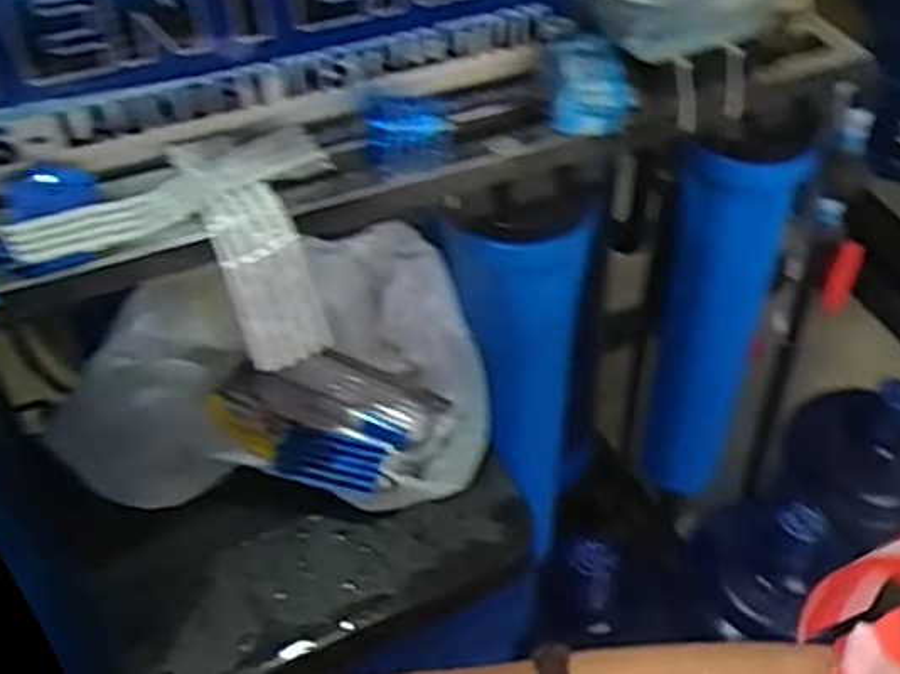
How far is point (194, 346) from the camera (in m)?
0.762
